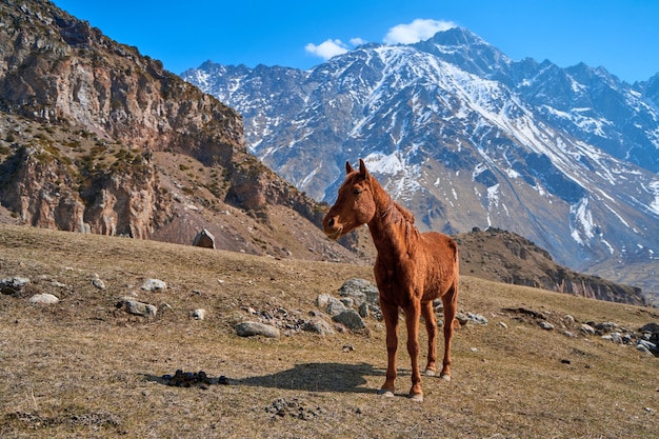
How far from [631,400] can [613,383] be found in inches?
100

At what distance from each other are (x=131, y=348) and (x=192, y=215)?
220 ft

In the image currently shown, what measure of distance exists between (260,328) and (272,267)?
8.06 meters

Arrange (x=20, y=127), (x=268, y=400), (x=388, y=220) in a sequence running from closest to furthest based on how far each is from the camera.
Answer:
(x=268, y=400)
(x=388, y=220)
(x=20, y=127)

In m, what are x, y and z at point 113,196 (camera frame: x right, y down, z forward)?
(-31.82, -3.41, 65.25)

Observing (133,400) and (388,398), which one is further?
(388,398)

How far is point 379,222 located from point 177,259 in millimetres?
14067

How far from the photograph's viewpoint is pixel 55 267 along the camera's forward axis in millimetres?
15430

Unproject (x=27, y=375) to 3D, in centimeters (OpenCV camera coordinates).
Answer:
(-520, 269, 765)

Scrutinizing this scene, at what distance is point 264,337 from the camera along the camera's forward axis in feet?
44.9

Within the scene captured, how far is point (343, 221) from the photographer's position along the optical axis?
844cm

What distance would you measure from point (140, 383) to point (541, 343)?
16.2 metres

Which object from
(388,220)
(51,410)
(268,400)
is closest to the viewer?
(51,410)

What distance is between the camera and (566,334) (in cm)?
2134

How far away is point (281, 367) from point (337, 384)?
1614 mm

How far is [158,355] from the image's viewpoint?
10.2 meters

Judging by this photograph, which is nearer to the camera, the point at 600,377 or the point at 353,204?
the point at 353,204

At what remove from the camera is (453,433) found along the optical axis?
7.32m

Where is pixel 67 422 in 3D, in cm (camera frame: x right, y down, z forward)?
(-360, 279, 610)

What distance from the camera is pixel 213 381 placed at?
8.55m

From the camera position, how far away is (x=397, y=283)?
9.28 m

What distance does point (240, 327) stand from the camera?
44.8 ft

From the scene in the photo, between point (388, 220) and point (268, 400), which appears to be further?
point (388, 220)
